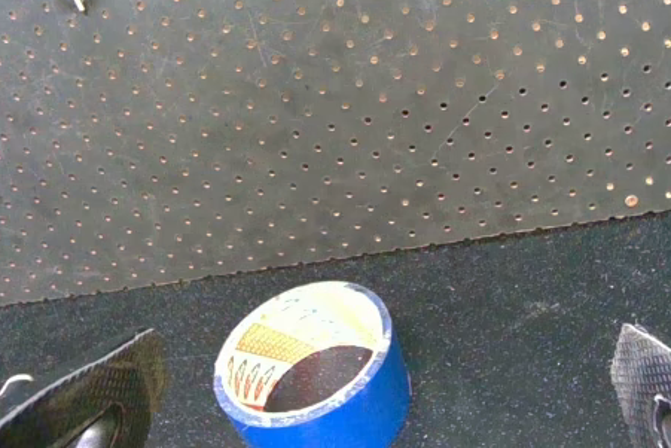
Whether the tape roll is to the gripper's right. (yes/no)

no

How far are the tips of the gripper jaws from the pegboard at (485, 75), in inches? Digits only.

9.4

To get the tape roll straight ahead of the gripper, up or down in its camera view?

down

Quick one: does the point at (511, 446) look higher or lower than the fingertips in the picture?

lower

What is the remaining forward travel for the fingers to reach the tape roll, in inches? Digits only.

4.8

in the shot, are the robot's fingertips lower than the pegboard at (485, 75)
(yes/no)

yes

